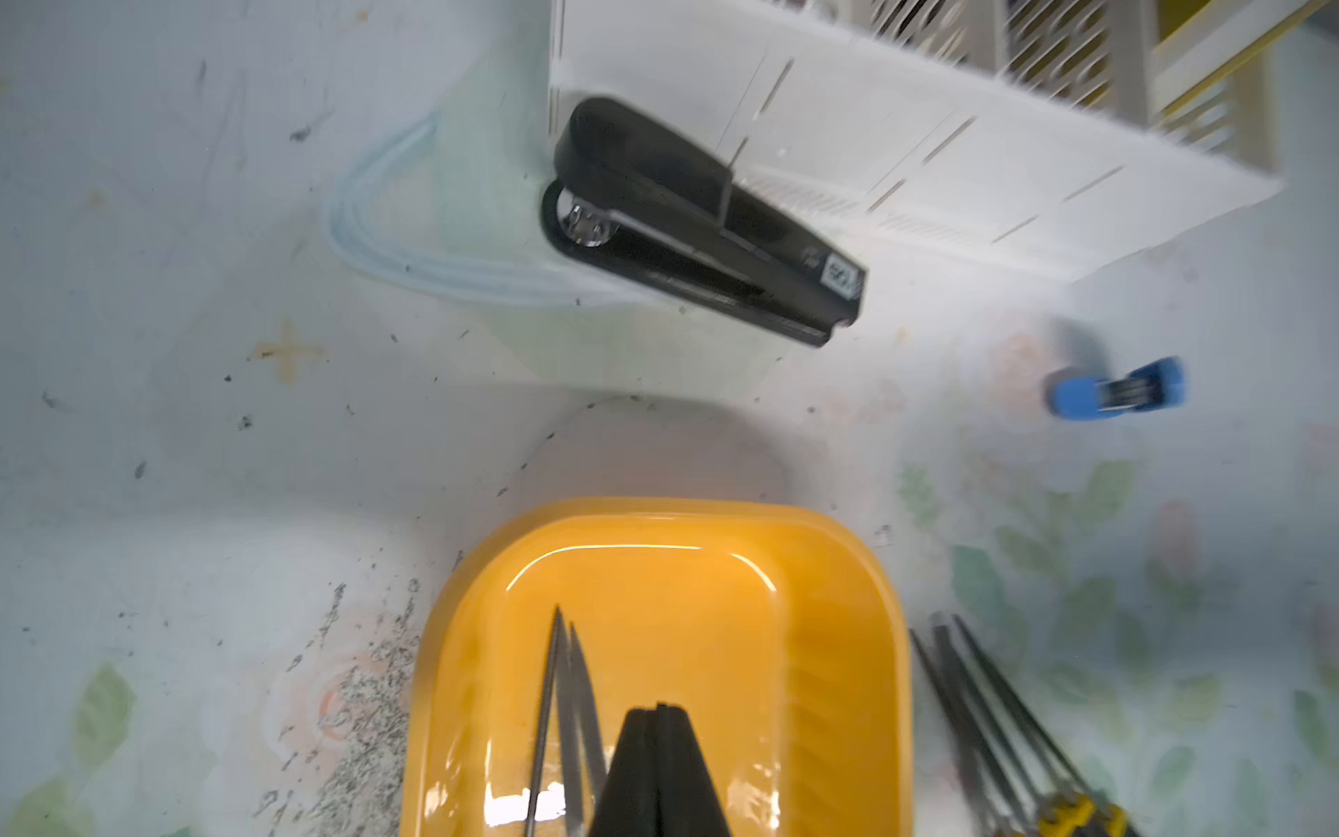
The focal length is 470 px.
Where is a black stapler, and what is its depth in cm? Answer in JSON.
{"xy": [644, 210], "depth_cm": 17.9}
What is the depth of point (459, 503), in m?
0.200
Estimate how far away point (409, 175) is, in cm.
20.7
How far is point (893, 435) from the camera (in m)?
0.259
